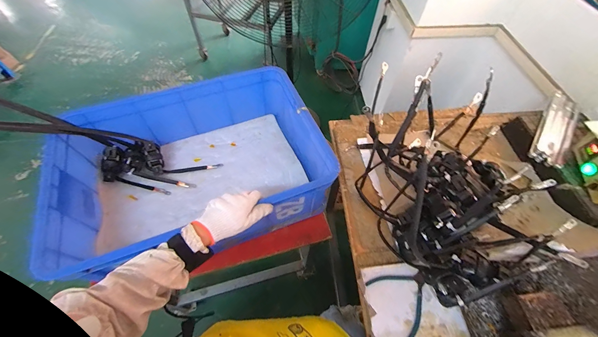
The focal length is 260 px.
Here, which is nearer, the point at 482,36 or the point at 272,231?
the point at 272,231

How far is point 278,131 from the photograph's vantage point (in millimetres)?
888

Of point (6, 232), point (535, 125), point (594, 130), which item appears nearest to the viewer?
point (594, 130)

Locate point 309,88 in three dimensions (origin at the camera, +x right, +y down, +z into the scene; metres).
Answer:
(0.100, -0.732, 2.334)

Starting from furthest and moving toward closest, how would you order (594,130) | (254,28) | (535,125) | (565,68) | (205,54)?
(205,54), (254,28), (565,68), (535,125), (594,130)

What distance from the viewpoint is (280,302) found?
1.210m

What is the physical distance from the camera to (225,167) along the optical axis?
0.808m

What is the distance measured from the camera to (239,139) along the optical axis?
86.9cm

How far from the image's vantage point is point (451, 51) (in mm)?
1331

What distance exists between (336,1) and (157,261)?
6.177 feet

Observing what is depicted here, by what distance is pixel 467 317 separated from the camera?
0.542 metres

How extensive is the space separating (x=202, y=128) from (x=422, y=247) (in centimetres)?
74.9

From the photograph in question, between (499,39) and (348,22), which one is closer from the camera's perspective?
(499,39)

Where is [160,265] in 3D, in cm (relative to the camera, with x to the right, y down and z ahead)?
(-21.7, 15.2, 40.1)

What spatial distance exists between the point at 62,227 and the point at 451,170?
92.5 centimetres

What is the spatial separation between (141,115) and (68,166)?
218 mm

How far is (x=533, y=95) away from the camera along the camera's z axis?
1015mm

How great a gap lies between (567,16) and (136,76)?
2865mm

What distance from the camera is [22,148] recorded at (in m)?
1.788

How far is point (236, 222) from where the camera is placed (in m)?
0.471

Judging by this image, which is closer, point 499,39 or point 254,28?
point 499,39

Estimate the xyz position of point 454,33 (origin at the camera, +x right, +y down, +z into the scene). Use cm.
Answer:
(73.2, -63.5, 120.1)

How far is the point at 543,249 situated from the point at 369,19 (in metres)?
1.647
